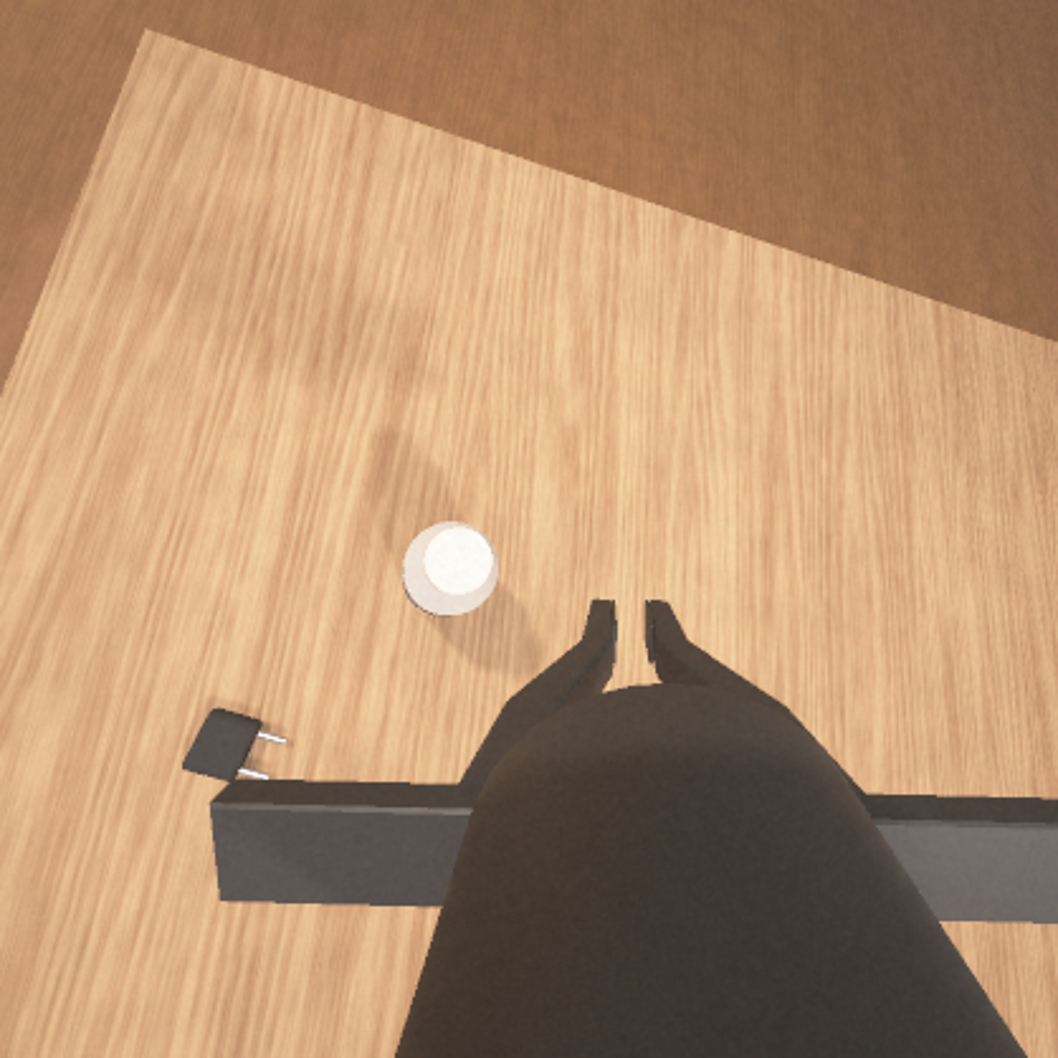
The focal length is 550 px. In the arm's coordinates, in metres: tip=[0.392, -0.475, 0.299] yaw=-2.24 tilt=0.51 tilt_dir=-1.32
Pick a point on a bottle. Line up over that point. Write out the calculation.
Bottle: pixel (449, 570)
Where the gripper would land: (505, 619)
Gap right in the picture: about -0.048 m
Gap up in the picture: about 0.020 m
Picture right, in the arm's axes = (cos(yaw), sin(yaw)) = (cos(-2.24), sin(-2.24)) = (-0.620, -0.784)
Picture up, in the arm's axes = (-sin(yaw), cos(yaw)) = (0.784, -0.620)
Move = gap right * picture right + gap up * picture up = -0.048 * (-0.620, -0.784) + 0.020 * (0.784, -0.620) = (0.045, 0.025) m
Target = tip + move = (0.392, -0.475) + (0.045, 0.025) = (0.437, -0.450) m
Length of the move = sqrt(0.045^2 + 0.025^2) = 0.051 m
Lined up before moving (within 0.02 m)? 0.051 >= 0.02, so no
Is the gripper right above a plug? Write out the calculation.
Plug: pixel (226, 745)
Where the gripper would land: (505, 619)
Gap right in the picture: about -0.147 m
Gap up in the picture: about -0.069 m
Picture right, in the arm's axes = (cos(yaw), sin(yaw)) = (cos(-2.24), sin(-2.24)) = (-0.620, -0.784)
Picture up, in the arm's axes = (-sin(yaw), cos(yaw)) = (0.784, -0.620)
Move = gap right * picture right + gap up * picture up = -0.147 * (-0.620, -0.784) + (-0.069) * (0.784, -0.620) = (0.037, 0.158) m
Target = tip + move = (0.392, -0.475) + (0.037, 0.158) = (0.429, -0.317) m
Length of the move = sqrt(0.037^2 + 0.158^2) = 0.162 m
Lined up (within 0.02 m)? 0.162 >= 0.02, so no
